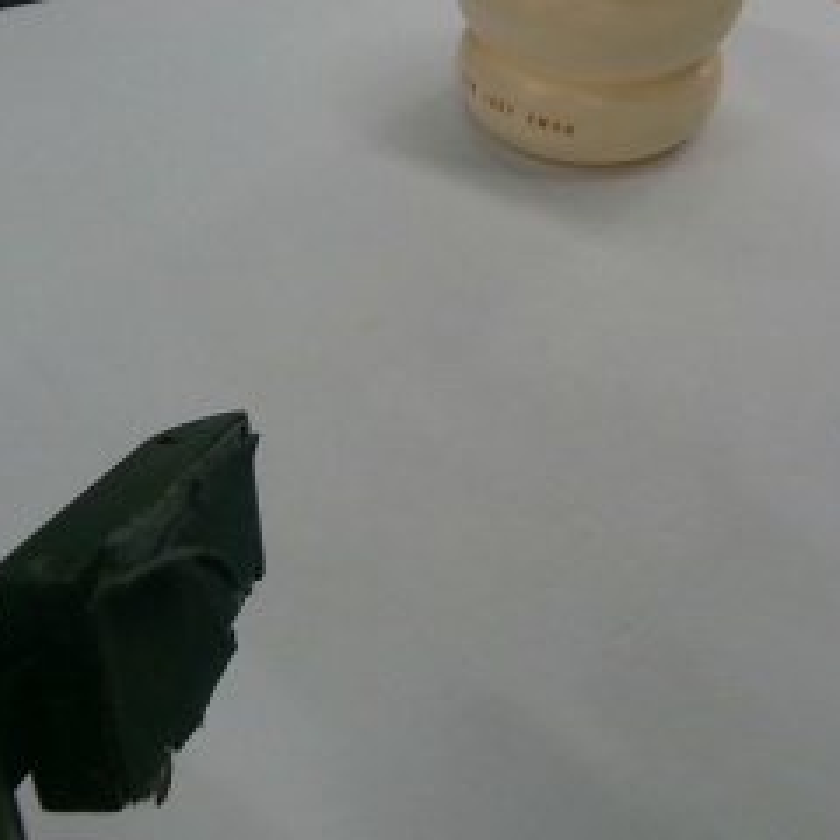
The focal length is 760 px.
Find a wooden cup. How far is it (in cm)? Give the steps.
Location: (596, 82)
Endpoints: (463, 82), (719, 82)
Span in pixels = 719 - 463 = 256 px
True span: about 9.3 cm
Distance from the camera = focal length * true span / span in pixels = 760 * 9.3 / 256 = 27.6 cm
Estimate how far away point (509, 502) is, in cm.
20.0
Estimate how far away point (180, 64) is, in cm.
32.7
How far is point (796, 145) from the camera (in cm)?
29.6
